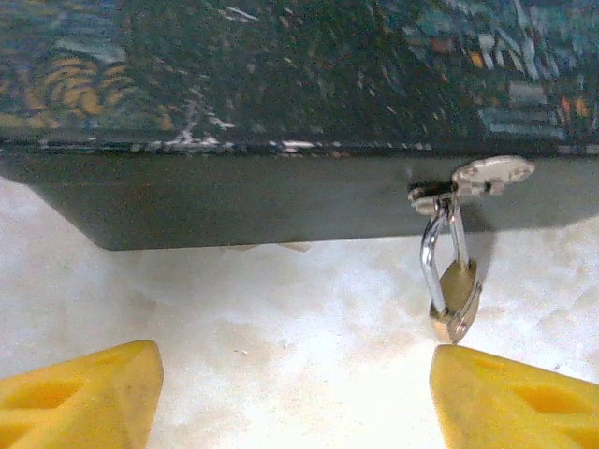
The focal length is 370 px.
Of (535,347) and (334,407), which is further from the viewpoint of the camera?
(535,347)

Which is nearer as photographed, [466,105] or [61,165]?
[61,165]

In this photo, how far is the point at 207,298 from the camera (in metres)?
0.146

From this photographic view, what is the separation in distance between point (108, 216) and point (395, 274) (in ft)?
0.391

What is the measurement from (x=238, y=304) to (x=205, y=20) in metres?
0.102

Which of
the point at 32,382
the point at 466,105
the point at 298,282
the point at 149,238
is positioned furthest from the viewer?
the point at 298,282

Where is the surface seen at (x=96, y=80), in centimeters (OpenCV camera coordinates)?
(-3.9, -2.9, 7.2)

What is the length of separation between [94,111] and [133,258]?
0.086m

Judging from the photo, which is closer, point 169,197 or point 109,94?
point 109,94

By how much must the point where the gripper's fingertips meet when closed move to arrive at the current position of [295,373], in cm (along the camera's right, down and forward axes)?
(0.0, 2.3, 5.1)

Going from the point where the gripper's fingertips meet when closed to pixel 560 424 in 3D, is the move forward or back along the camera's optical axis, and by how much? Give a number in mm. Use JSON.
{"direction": "back", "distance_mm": 36}

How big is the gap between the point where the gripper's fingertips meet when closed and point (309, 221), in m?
0.055

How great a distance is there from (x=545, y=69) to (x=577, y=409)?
0.086m

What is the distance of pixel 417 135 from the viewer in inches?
3.32

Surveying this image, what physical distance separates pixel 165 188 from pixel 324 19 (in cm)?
5.8

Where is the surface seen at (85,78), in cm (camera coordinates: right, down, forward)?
(-4.1, -2.9, 7.1)

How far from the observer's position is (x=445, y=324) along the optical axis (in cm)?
13.8

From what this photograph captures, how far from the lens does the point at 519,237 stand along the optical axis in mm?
187

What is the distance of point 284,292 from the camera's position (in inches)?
6.04

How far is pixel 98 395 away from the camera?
0.066 meters

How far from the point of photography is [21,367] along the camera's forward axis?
0.126 meters

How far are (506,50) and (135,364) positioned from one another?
0.123 m

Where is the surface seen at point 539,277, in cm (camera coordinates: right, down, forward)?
(12.3, 2.5, 18.3)

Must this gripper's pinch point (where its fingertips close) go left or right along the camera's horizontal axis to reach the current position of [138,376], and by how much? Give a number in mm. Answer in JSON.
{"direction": "left", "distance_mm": 35}

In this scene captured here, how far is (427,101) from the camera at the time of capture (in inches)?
3.46

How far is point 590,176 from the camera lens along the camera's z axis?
0.358 ft

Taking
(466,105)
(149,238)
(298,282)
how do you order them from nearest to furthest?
1. (466,105)
2. (149,238)
3. (298,282)
